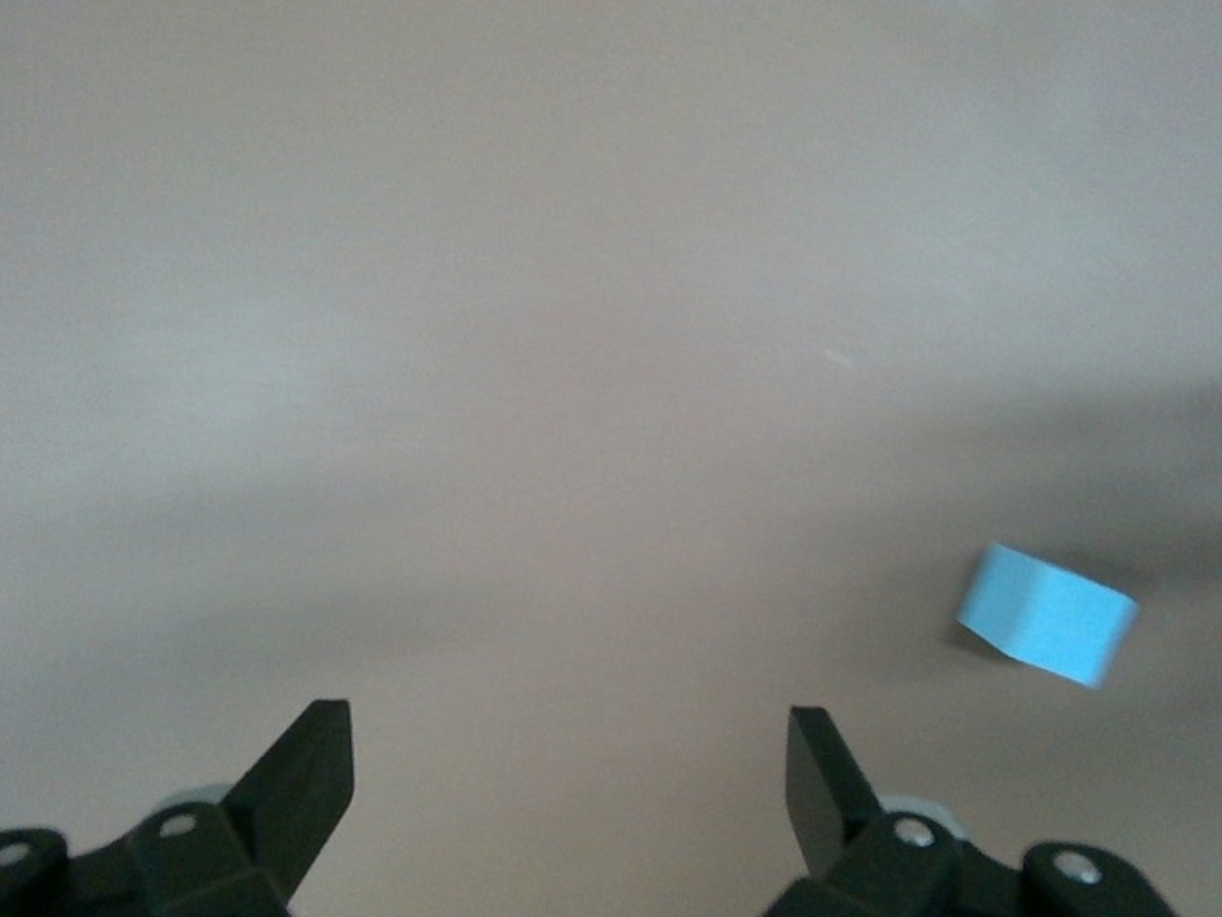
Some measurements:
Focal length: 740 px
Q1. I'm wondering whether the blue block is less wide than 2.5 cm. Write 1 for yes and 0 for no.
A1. 0

